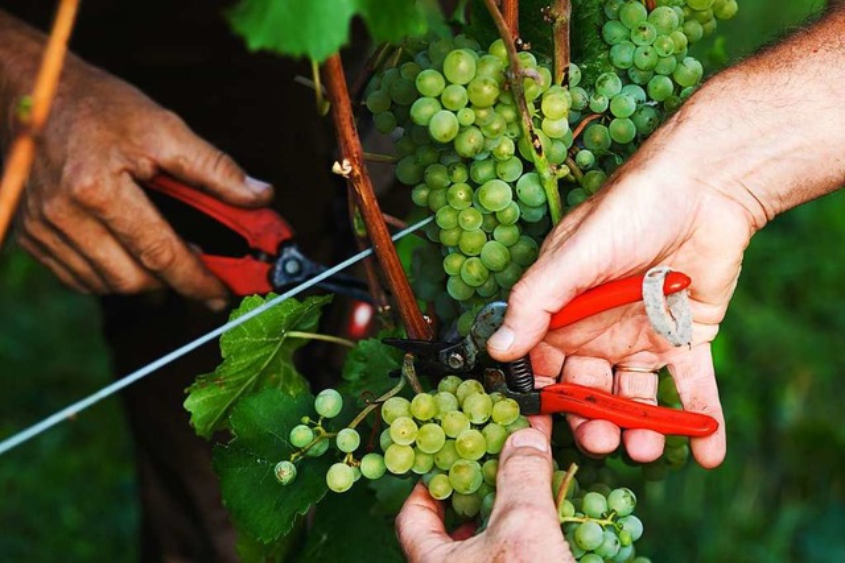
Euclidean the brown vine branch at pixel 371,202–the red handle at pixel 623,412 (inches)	7.6
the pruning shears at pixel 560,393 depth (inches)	38.6
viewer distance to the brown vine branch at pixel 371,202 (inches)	38.5
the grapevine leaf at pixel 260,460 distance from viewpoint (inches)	40.1
